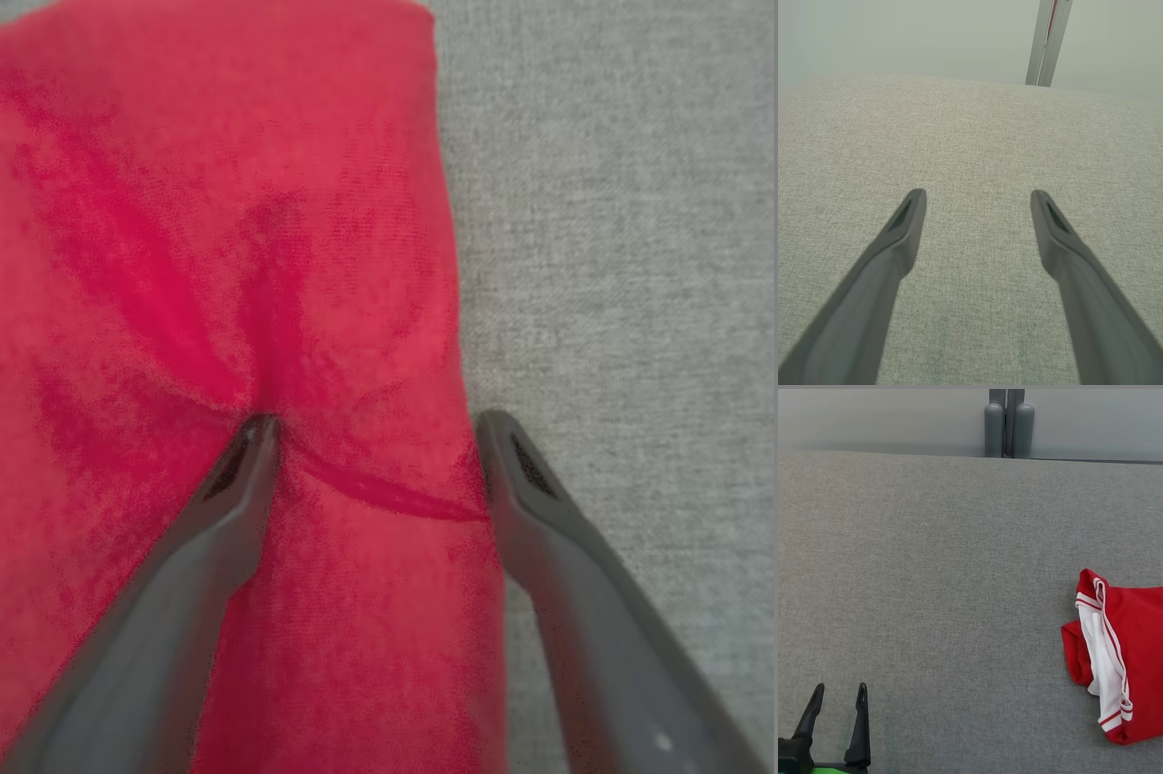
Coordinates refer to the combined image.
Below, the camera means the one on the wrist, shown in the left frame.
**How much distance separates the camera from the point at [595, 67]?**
11.3 cm

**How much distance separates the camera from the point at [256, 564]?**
8.6 cm

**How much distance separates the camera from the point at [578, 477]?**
9.7 cm

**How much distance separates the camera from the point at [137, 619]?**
6.3 cm

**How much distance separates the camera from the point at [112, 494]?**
9.9 cm

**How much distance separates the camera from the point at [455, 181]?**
10.9 cm

